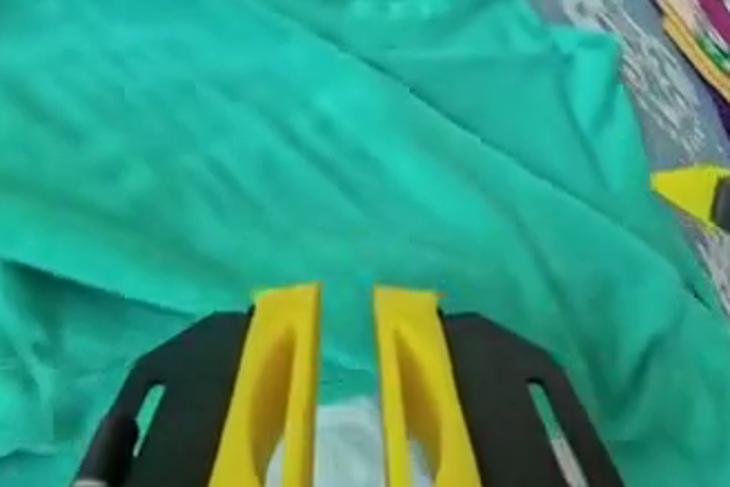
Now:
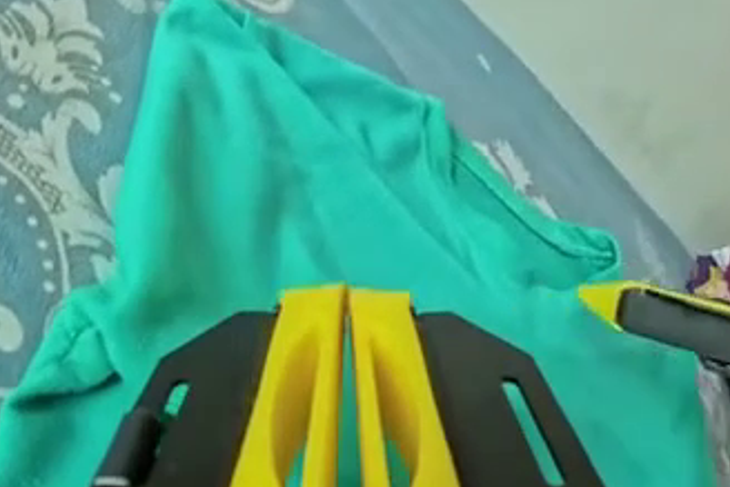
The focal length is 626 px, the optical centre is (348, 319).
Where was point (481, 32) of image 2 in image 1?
out of view
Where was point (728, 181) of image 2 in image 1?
out of view
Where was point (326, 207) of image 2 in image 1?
out of view
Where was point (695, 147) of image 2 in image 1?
out of view
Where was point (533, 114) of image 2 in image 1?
out of view
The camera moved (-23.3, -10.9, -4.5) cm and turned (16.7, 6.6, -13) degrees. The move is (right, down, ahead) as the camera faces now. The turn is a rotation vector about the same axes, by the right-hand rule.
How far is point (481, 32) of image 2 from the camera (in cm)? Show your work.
Match in image 1: out of view, so can't triangulate
Depth ~ 106.7 cm
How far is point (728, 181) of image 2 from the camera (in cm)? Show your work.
Match in image 1: out of view, so can't triangulate
Depth ~ 144.9 cm
